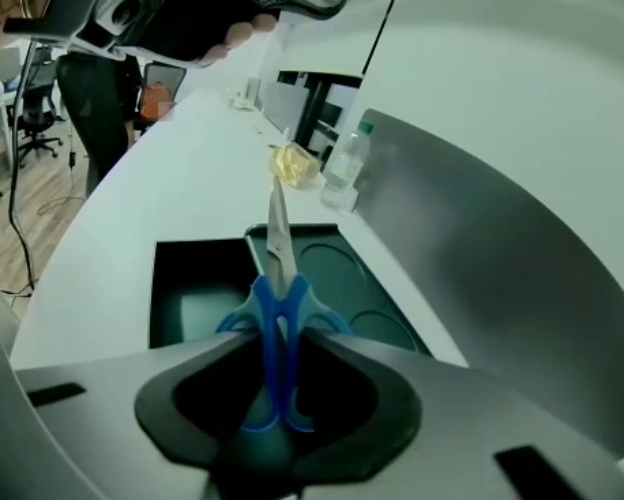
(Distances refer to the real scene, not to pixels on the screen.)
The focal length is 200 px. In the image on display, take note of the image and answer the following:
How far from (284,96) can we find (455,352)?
1.244 metres

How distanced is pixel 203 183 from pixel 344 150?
330 mm

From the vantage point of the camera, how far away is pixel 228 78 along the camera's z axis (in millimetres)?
1973

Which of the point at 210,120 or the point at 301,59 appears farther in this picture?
the point at 301,59

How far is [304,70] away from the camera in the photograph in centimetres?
133.3

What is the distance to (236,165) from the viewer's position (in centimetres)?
51.9

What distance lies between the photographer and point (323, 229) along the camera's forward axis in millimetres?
295

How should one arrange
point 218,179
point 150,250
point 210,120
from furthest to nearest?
point 210,120 → point 218,179 → point 150,250

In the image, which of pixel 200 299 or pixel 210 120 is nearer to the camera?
pixel 200 299

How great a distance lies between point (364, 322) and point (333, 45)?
161.9cm

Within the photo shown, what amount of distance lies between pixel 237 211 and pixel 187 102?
1.205 metres

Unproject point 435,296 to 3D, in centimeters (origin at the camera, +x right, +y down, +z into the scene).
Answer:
(22.5, 8.6, 35.1)

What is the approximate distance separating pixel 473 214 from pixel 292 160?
1.483ft

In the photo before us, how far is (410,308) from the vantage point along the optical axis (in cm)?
35.8

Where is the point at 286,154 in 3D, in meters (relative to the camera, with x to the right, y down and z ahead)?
(-0.069, -0.273, 0.545)

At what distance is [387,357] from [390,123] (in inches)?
19.52

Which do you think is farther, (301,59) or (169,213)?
(301,59)

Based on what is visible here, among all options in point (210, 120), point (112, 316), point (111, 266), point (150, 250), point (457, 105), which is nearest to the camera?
point (112, 316)

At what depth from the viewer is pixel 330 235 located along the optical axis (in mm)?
299

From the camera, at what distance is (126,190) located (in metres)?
0.288

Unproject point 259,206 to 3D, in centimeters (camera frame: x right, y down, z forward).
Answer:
(-11.0, -9.2, 41.6)

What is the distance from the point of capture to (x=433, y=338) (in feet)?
1.052

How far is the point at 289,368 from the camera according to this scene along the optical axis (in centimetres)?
9.9
